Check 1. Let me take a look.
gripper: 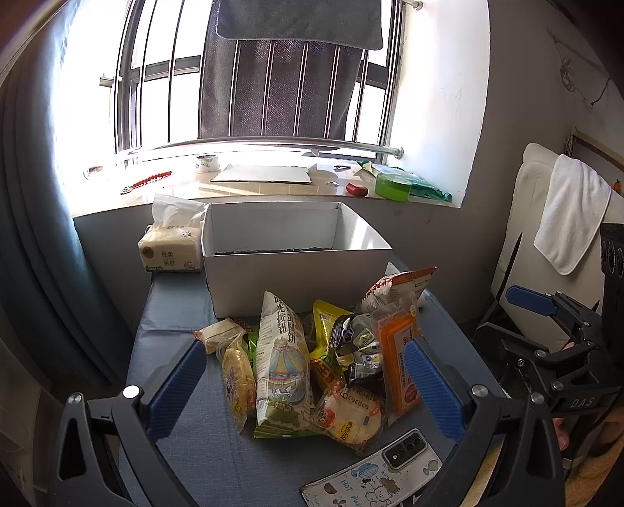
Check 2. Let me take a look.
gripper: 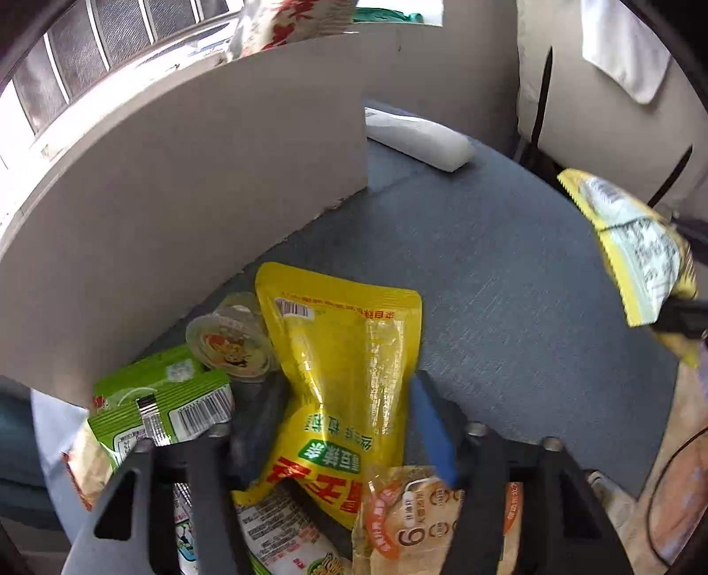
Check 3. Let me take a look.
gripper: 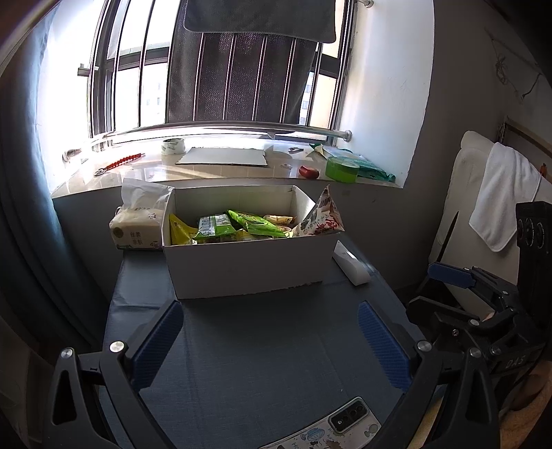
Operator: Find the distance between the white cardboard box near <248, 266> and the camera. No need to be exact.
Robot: 329 mm
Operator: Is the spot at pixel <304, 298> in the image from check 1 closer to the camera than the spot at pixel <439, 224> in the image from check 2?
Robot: nope
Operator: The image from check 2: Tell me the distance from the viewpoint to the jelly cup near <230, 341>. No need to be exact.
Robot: 113 mm
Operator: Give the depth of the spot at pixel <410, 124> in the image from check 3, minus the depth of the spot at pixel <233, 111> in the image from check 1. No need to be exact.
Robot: -159 mm
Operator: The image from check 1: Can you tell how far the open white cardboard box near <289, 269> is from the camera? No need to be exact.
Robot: 329 mm
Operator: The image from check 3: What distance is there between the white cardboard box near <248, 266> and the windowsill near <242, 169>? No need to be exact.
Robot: 327 mm
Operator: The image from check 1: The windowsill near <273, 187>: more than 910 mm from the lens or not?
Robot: nope
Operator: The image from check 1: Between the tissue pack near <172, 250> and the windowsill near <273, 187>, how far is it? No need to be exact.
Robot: 286 mm
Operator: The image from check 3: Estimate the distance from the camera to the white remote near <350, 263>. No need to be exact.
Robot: 435 mm
